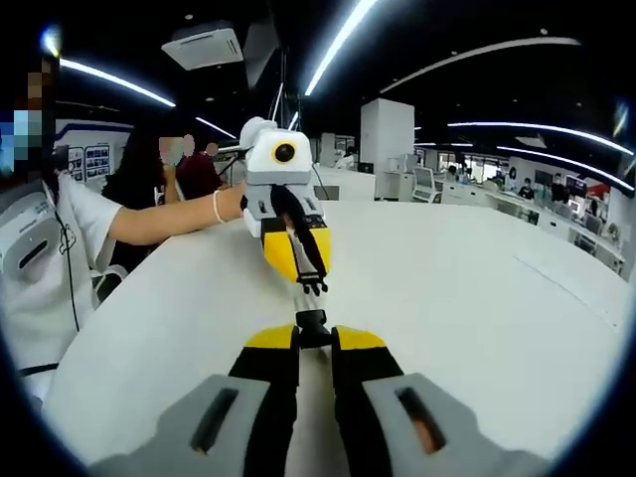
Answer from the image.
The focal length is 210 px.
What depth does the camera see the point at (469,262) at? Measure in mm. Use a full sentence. The camera is separated from the point at (469,262) by 242 mm.
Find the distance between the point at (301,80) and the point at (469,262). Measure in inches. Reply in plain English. Straight-line distance, the point at (301,80) to the point at (469,262): 183.8 in.
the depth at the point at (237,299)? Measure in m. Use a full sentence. The point at (237,299) sits 0.178 m from the camera.
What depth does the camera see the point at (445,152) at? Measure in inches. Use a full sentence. Measured from the camera, the point at (445,152) is 182.0 in away.
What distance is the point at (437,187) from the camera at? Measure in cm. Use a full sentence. Along the camera's viewing axis, the point at (437,187) is 283.9 cm out.
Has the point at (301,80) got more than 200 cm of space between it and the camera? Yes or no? yes
